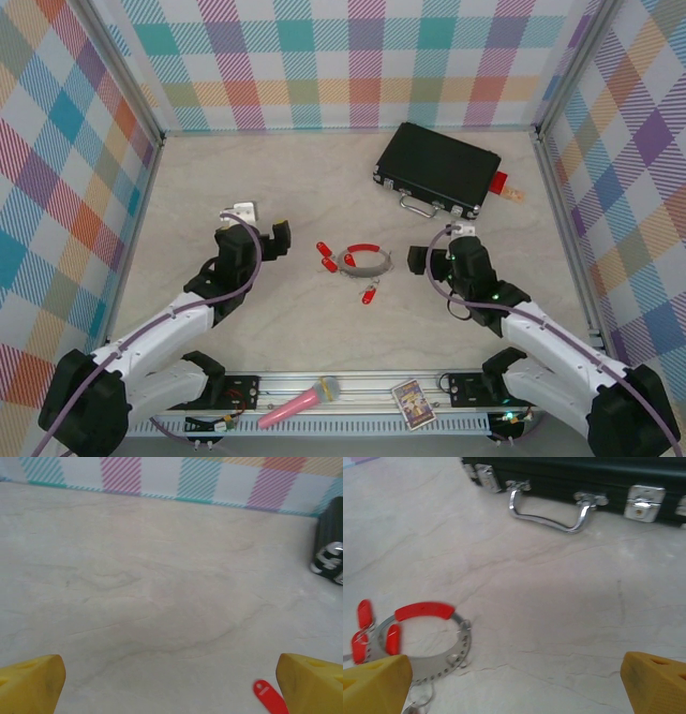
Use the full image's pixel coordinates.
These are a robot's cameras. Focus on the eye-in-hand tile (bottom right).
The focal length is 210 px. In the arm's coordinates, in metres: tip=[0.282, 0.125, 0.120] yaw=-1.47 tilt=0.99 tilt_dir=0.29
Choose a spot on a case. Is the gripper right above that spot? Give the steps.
Case: pixel (573, 473)
Where the gripper would land: (550, 683)
Offset right in the picture ≈ 0.050 m
Offset up in the picture ≈ 0.188 m
Picture right, in the arm's axes = (cos(yaw), sin(yaw)) = (cos(-1.47), sin(-1.47)) = (0.101, -0.995)
Picture up, in the arm's axes = (-sin(yaw), cos(yaw)) = (0.995, 0.101)
Move = offset right × picture right + offset up × picture up = 0.050 × (0.101, -0.995) + 0.188 × (0.995, 0.101) = (0.192, -0.031) m
Target = tip + move = (0.282, 0.125) + (0.192, -0.031) = (0.474, 0.094) m
Distance to move = √(0.192² + (-0.031)²) = 0.194 m
Lined up (within 0.02 m)? 0.194 ≥ 0.02, so no
